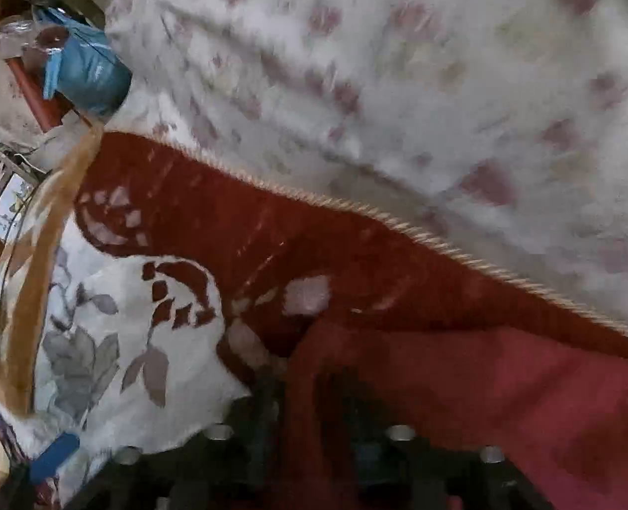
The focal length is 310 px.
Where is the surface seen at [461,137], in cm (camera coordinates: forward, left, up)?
(14.5, -8.0, 6.6)

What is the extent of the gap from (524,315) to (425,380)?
0.255 feet

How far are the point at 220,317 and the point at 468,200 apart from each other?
0.567ft

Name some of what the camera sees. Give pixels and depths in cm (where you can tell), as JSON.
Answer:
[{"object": "red garment", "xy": [535, 399], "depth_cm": 9.0}, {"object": "blue bag", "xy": [82, 76]}]

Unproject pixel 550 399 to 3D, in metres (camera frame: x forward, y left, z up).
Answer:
(0.088, -0.100, -0.056)

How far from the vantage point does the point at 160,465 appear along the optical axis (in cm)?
5.9

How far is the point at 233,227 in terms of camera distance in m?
0.271

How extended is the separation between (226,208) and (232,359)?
16.0 cm

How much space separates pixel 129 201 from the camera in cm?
29.2

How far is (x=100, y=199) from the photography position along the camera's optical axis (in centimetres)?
29.1

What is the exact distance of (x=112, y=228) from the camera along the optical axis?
11.19 inches

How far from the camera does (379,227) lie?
211 millimetres

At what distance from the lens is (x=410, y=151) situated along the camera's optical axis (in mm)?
173

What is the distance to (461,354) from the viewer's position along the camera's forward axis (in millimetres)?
115

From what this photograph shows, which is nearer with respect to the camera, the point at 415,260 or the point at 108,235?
the point at 415,260

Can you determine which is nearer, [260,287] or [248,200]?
[260,287]

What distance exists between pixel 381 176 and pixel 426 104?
2.46 inches

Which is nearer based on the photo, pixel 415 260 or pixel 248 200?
pixel 415 260
